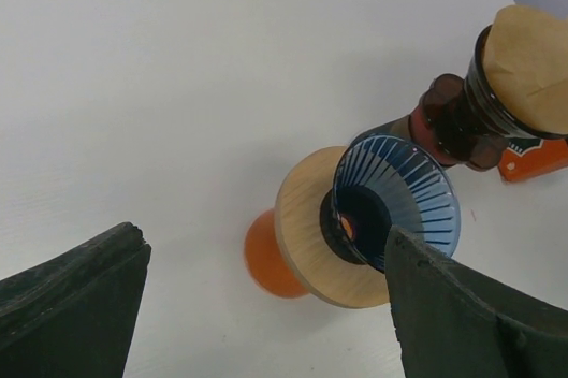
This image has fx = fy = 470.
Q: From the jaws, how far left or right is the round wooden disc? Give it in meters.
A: right 0.053 m
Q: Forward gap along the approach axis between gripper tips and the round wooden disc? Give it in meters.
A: 0.065 m
